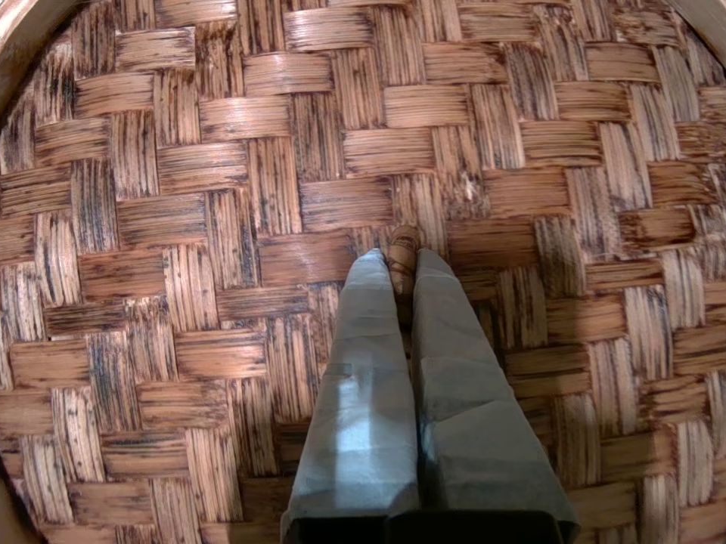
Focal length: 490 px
The distance from the small knot near (402, 244) to pixel (708, 490) is 11.8 cm.
Judging by eye, the small knot near (402, 244) is 13.5 cm from the camera.
The vector from pixel (284, 257) to pixel (478, 103) has a length of 7.0 cm.
The 3D distance between pixel (681, 180) and pixel (175, 450) comes to 16.6 cm.
